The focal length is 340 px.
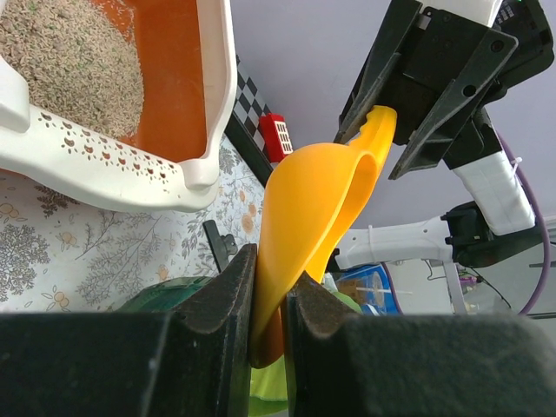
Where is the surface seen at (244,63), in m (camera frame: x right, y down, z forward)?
(-0.060, -0.334, 0.766)

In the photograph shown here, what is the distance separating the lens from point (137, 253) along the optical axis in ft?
1.394

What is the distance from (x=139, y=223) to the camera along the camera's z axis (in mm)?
438

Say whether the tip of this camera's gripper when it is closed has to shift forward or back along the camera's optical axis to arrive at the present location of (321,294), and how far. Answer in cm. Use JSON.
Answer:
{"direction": "back", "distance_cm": 5.9}

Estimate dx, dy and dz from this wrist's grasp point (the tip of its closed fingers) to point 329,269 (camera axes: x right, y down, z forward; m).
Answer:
(0.114, 0.093, 0.505)

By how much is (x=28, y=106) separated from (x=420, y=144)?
261 millimetres

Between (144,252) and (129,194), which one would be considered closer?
(129,194)

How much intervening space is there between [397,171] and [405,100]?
0.278ft

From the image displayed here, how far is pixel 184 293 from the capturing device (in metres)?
0.320

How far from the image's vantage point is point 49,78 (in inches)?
13.53

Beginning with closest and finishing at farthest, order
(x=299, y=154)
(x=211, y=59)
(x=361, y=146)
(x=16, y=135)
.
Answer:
(x=299, y=154)
(x=361, y=146)
(x=16, y=135)
(x=211, y=59)

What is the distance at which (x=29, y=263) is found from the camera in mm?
316

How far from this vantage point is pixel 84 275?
0.360 m

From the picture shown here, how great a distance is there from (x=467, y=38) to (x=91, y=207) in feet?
1.284

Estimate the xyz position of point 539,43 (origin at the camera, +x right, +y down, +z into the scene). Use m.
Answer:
(0.225, -0.142, 0.284)

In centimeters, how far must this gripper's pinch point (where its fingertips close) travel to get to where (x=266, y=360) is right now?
4.7

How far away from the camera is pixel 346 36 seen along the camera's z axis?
688 mm

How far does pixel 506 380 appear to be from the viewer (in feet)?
0.099

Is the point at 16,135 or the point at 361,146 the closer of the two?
the point at 361,146

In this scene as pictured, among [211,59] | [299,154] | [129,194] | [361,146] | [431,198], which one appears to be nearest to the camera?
[299,154]

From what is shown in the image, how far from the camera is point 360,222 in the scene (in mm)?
952

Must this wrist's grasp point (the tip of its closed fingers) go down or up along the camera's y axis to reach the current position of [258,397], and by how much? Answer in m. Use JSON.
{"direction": "down", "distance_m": 0.102}

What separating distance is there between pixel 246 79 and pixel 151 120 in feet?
1.064

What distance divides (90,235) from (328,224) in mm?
342

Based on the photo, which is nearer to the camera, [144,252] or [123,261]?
[123,261]

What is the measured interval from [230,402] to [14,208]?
0.341 metres

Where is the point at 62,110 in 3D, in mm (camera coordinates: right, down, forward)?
(-221, -107, 356)
